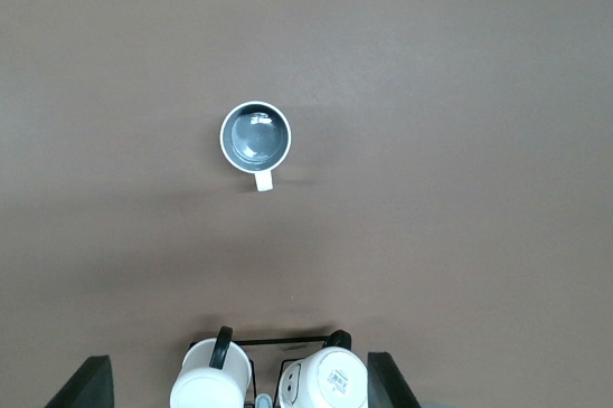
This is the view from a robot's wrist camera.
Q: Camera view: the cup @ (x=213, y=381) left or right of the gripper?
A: I'd say left.
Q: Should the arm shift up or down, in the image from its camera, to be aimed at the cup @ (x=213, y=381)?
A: Looks like down.
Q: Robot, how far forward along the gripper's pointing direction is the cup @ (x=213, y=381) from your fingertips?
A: 12.5 in along the approach axis.
